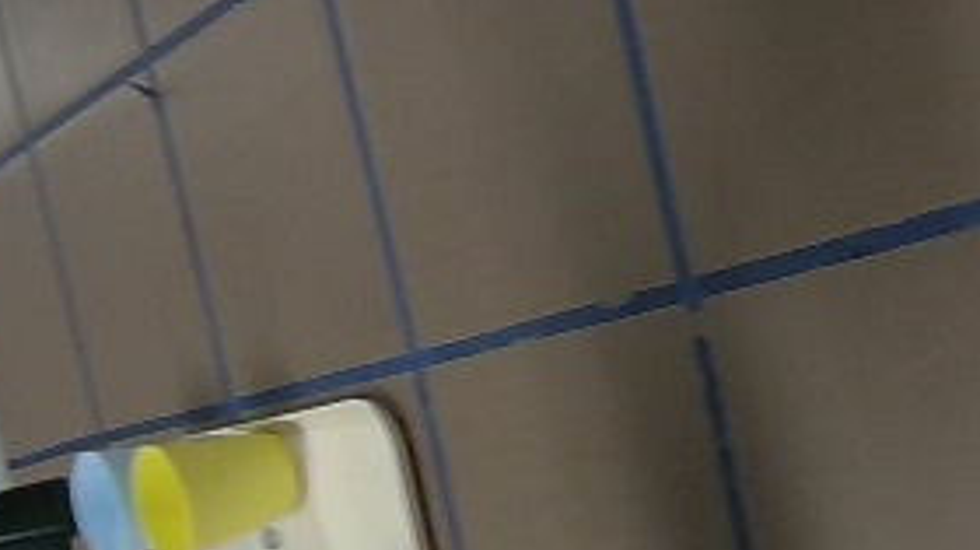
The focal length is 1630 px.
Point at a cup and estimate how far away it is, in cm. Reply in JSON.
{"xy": [204, 492], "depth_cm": 99.5}
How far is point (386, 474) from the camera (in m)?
0.963
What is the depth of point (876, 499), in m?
0.677
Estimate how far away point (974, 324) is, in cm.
61.8
